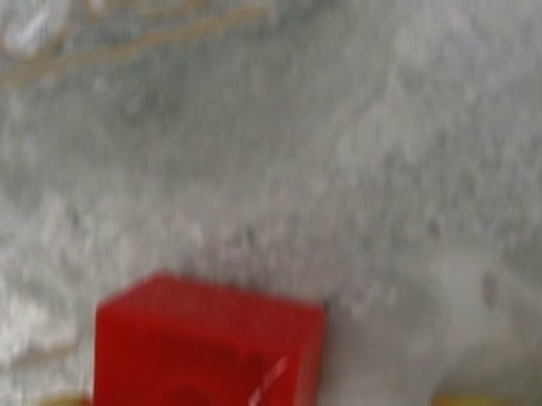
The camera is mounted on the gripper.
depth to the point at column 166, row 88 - 9.7 centimetres
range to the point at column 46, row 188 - 10.8 centimetres
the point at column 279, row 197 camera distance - 9.4 centimetres
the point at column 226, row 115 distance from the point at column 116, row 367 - 4.5 centimetres
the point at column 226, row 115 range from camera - 9.5 centimetres
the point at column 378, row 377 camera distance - 9.4 centimetres
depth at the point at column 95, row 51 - 10.0 centimetres
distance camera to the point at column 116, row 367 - 8.5 centimetres
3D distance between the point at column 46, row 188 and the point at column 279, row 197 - 4.9 centimetres
